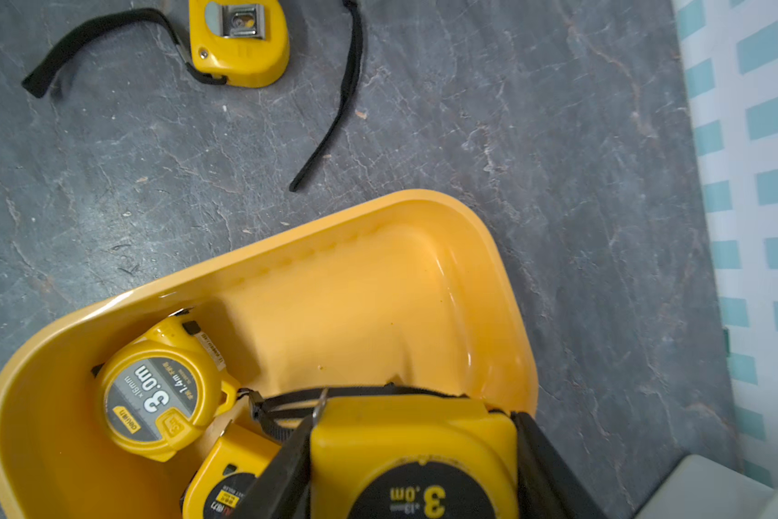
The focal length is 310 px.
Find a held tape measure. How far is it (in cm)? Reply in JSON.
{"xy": [419, 475], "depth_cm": 7.5}
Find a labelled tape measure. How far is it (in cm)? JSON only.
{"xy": [157, 395], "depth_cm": 16.4}
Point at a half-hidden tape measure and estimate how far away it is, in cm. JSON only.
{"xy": [225, 490], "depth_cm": 17.8}
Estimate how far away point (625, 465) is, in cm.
29.1
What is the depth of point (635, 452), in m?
0.294
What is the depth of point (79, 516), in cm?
14.7
